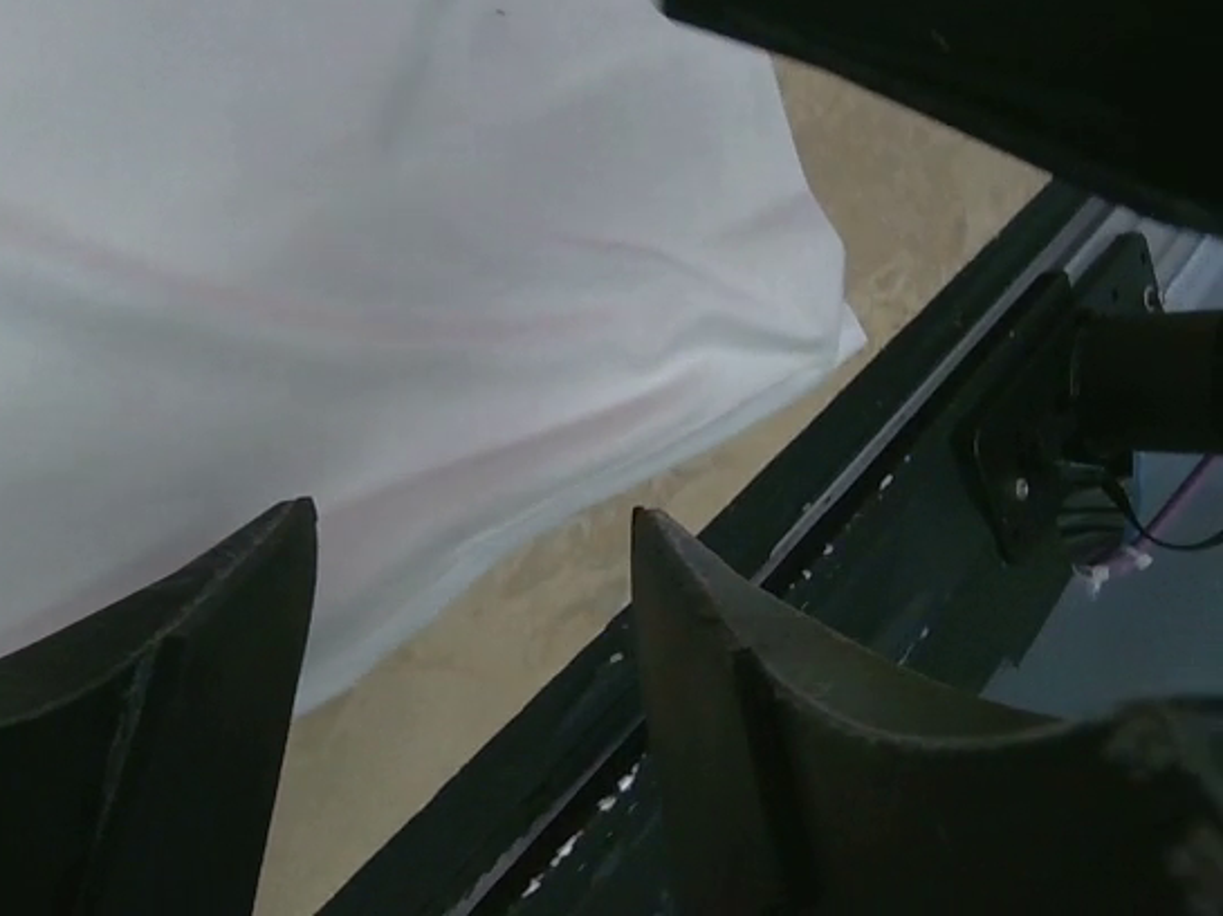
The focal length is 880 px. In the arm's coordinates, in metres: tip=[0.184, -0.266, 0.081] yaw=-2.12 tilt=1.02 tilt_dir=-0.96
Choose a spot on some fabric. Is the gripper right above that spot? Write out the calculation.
Fabric: pixel (232, 176)
Going straight down, the gripper lands at: (320, 501)
Offset right in the picture ~ -0.023 m
Offset up in the picture ~ 0.073 m
Picture right, in the arm's axes = (cos(yaw), sin(yaw)) = (cos(-2.12), sin(-2.12)) = (-0.522, -0.853)
Picture up, in the arm's axes = (-sin(yaw), cos(yaw)) = (0.853, -0.522)
Move = offset right * picture right + offset up * picture up = -0.023 * (-0.522, -0.853) + 0.073 * (0.853, -0.522) = (0.074, -0.018) m
New position = tip + move = (0.184, -0.266) + (0.074, -0.018) = (0.258, -0.284) m
Distance to move = sqrt(0.074**2 + (-0.018)**2) = 0.076 m
Lined up (within 0.02 m)? 0.076 >= 0.02, so no
